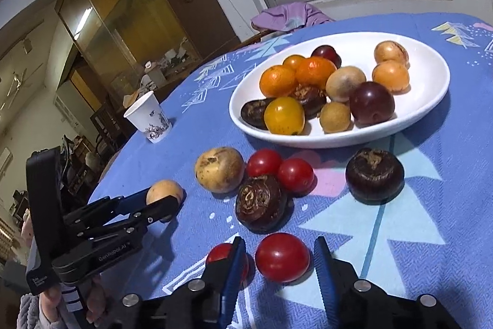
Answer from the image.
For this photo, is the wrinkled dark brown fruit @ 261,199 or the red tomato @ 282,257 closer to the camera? the red tomato
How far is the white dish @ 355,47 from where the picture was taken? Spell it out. twenty-seven centimetres
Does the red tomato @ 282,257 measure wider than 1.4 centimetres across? yes
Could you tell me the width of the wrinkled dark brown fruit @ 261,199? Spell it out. four centimetres
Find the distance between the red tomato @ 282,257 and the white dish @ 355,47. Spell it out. thirty-one centimetres
